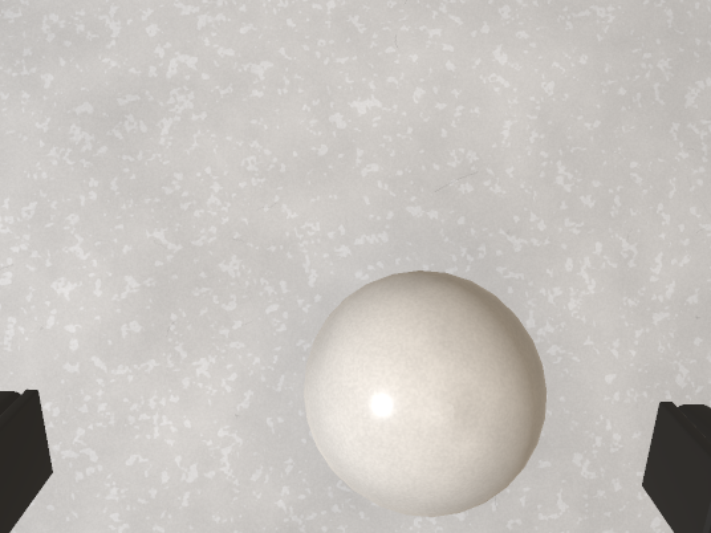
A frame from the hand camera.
What is the distance between the ball at (425, 393) and point (398, 344), measured point to point?
Answer:
0.5 inches
between point (96, 332) and the ball at (425, 393) which is further from camera
Answer:
Point (96, 332)
depth check: point (251, 175) beyond point (435, 381)?
Answer:
Yes
